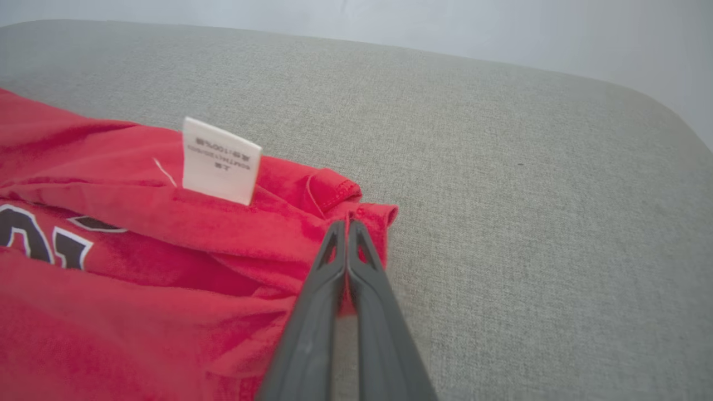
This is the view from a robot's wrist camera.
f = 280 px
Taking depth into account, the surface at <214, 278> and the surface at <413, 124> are 16.4 cm apart.
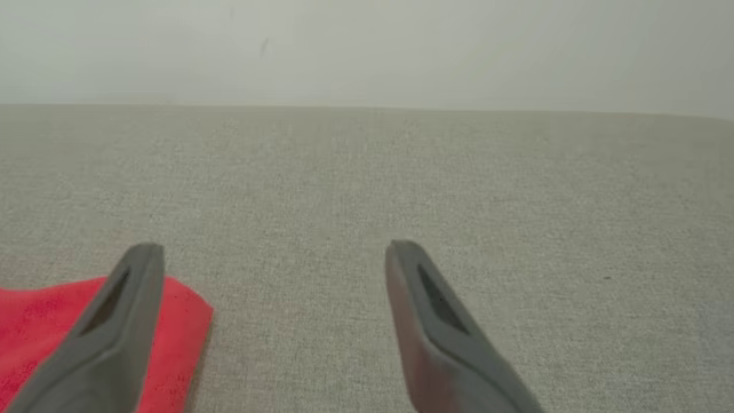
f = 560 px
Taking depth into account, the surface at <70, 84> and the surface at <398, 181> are 45.8 cm apart.
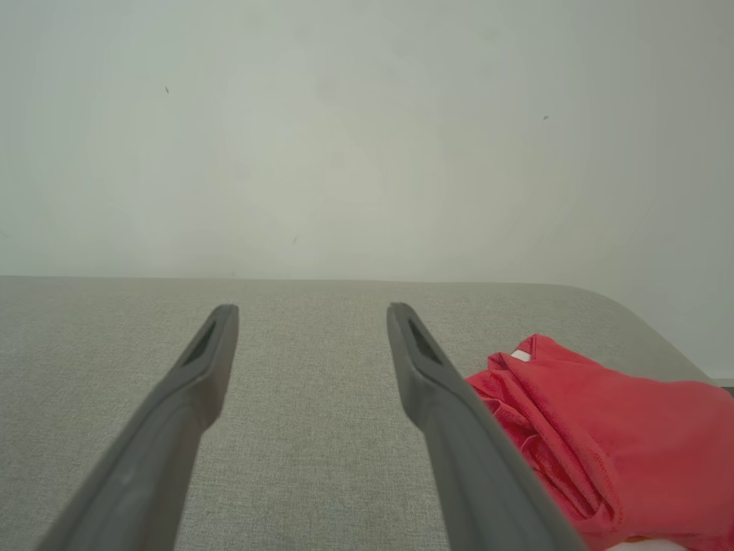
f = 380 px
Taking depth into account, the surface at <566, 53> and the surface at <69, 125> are 74.9 cm apart.
